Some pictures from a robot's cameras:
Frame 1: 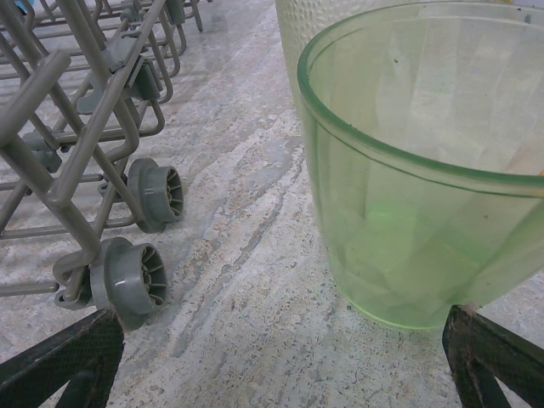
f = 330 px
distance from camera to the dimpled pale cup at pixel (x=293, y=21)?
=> 16.6 cm
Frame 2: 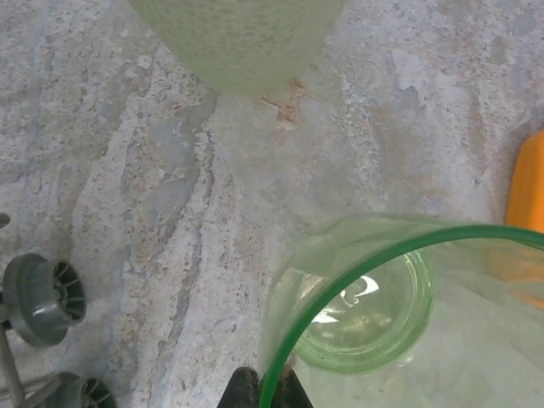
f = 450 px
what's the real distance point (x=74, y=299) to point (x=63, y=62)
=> 10.1 cm
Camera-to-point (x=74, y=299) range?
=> 16.7 cm
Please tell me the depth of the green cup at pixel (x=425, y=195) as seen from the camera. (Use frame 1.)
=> 6.6 cm
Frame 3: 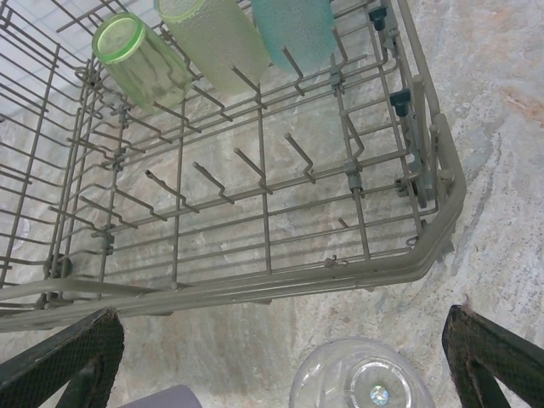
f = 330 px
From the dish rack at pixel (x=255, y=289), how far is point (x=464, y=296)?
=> 18.3 cm
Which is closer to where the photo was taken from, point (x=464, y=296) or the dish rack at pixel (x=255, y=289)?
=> the dish rack at pixel (x=255, y=289)
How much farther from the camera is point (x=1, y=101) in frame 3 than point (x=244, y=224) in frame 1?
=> 55.6 cm
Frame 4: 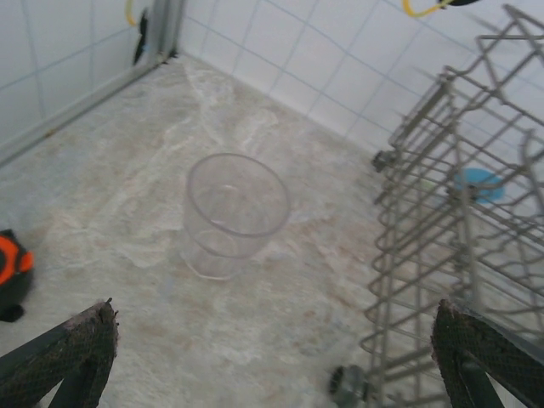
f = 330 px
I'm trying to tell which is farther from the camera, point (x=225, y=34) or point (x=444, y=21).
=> point (x=225, y=34)
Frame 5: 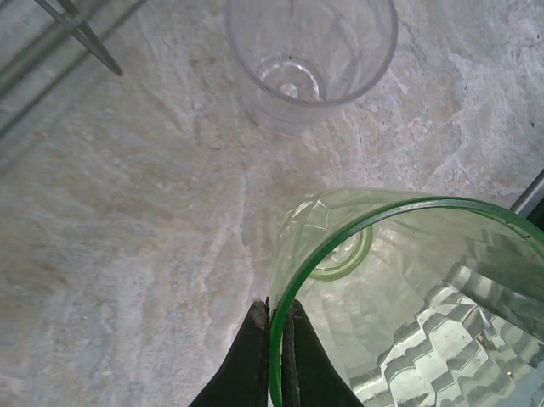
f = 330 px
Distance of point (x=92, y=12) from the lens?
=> 23.5 cm
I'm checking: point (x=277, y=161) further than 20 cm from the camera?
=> yes
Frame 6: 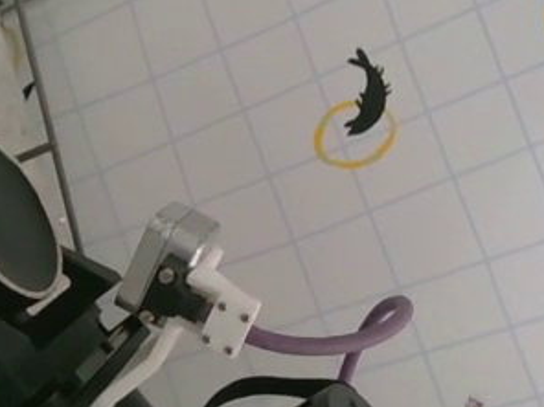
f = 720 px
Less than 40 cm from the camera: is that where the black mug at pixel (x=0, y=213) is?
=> yes
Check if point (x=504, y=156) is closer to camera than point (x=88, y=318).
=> no
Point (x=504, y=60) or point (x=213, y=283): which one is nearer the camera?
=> point (x=213, y=283)
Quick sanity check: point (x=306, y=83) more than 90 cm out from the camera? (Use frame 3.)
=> no
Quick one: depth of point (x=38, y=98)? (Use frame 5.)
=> 22.9 cm
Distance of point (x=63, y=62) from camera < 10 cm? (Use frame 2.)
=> no
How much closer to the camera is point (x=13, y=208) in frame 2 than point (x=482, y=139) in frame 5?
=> 7.3 cm
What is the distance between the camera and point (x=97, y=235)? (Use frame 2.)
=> 18.5 cm
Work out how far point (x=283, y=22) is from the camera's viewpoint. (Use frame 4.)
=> 48.3 cm
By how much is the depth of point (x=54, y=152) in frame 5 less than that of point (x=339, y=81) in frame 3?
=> 10.8 cm
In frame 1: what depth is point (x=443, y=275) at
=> 8.6 cm
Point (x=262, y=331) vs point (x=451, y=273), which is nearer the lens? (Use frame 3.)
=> point (x=451, y=273)
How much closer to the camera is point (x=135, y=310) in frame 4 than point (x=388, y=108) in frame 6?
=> 45.4 cm
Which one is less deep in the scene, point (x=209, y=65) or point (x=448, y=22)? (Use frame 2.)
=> point (x=209, y=65)
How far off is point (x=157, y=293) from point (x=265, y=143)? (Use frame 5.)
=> 13.0 cm
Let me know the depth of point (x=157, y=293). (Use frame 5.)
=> 22.8 cm
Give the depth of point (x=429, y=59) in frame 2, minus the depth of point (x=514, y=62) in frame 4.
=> -23.7 cm
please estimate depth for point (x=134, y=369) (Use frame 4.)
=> 23.7 cm
